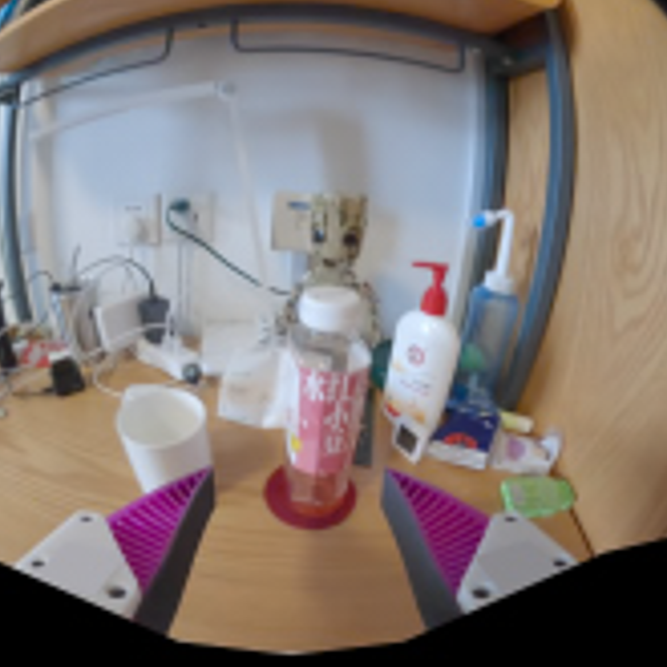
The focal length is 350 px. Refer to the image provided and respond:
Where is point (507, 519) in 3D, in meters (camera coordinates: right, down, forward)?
(0.062, 0.063, 0.098)

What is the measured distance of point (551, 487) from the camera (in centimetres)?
30.0

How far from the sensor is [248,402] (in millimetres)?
376

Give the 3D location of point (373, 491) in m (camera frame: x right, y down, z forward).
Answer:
(0.042, 0.152, 0.318)

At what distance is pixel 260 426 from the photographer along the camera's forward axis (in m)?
0.386

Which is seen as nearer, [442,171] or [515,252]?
[515,252]

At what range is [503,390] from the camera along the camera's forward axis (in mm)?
429

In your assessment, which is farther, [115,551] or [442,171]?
[442,171]

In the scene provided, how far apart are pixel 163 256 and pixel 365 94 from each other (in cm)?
40.9

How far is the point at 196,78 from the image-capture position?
1.320 feet

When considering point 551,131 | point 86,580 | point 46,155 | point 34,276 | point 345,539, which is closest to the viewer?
point 86,580

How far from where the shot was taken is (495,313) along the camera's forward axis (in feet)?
1.293

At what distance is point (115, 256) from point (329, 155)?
0.389 m

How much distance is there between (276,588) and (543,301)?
0.400 meters

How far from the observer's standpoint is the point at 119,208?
475 millimetres

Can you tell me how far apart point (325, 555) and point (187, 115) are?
1.916ft

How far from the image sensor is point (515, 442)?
364mm

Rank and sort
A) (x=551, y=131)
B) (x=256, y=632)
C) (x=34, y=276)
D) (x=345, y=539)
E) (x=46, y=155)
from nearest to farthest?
1. (x=256, y=632)
2. (x=345, y=539)
3. (x=551, y=131)
4. (x=46, y=155)
5. (x=34, y=276)

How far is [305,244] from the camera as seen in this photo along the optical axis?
47.8cm

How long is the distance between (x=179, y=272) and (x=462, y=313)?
1.548 feet

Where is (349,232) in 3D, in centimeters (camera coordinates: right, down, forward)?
(1.9, -10.9, 37.3)

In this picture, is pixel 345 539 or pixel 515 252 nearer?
pixel 345 539

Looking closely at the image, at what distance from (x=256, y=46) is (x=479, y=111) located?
34.5 cm
